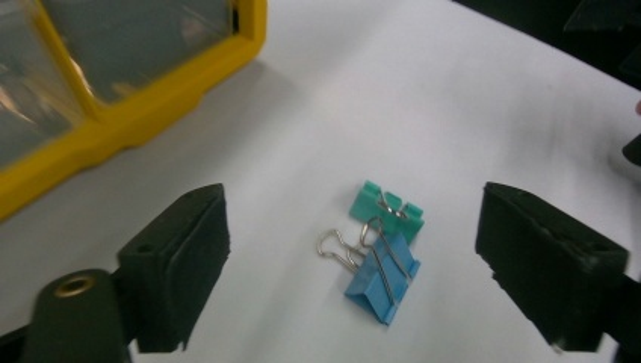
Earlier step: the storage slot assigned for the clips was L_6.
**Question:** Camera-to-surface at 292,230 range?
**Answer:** Roughly 19.3 cm.

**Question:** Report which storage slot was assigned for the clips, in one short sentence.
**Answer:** The clips were assigned to storage slot L_6.

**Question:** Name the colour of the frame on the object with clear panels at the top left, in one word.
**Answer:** Yellow

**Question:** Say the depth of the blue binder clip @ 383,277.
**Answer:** Somewhere near 16.8 cm.

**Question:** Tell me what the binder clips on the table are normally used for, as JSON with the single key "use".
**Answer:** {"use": "holding sheets of paper together"}

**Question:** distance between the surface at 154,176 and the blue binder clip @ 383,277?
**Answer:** roughly 14.4 cm

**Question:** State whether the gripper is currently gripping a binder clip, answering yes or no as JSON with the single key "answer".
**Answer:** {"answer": "no"}

